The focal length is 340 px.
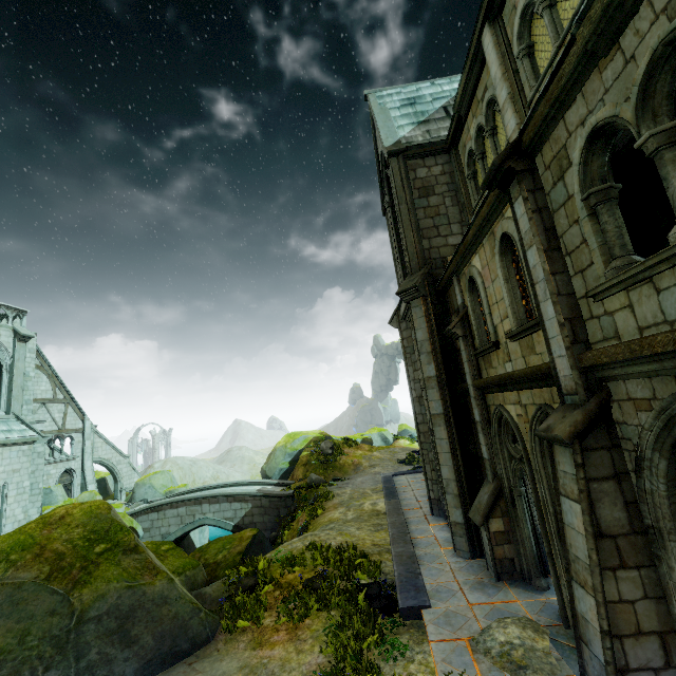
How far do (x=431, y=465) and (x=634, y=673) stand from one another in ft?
33.5

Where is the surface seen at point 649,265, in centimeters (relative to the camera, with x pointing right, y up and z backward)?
(321, 75, -348)

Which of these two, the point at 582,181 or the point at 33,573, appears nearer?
the point at 582,181

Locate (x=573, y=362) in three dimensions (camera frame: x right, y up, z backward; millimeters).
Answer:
(3254, -344, -4680)

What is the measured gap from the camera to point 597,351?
4250 mm

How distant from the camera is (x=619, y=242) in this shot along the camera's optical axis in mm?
4148

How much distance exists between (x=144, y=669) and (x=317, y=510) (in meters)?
11.5

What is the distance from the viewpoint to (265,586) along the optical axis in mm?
9398

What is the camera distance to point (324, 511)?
17844 mm

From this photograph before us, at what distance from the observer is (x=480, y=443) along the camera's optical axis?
10.5 metres

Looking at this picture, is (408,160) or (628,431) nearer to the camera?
(628,431)

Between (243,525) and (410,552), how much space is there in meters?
15.1

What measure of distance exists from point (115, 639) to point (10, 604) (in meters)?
2.47

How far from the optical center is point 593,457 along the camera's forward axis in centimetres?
439

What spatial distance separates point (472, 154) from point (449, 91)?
19.6 feet

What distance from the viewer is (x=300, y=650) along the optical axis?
739 cm

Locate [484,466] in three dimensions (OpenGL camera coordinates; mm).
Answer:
(4490, -3939, -10375)

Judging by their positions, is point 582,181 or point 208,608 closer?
point 582,181

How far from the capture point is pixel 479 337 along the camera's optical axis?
29.8 ft

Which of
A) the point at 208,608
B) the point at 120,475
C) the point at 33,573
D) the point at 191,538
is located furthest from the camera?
the point at 120,475

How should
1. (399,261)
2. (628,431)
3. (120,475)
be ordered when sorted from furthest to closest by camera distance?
1. (120,475)
2. (399,261)
3. (628,431)

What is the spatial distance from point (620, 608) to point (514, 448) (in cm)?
428

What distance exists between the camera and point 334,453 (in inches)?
1067
